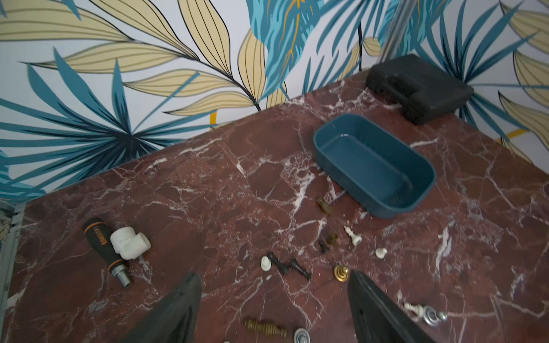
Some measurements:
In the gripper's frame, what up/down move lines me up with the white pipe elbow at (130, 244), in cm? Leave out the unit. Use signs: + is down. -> 18.6
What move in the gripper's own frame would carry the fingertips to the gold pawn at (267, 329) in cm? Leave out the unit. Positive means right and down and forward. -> -1.0, 25.5, 10.0
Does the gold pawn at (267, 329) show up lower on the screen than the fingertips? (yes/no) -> yes
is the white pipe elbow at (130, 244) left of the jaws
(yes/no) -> yes
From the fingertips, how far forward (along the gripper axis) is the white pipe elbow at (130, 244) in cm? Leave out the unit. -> 19.5
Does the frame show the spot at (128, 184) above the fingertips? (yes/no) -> yes
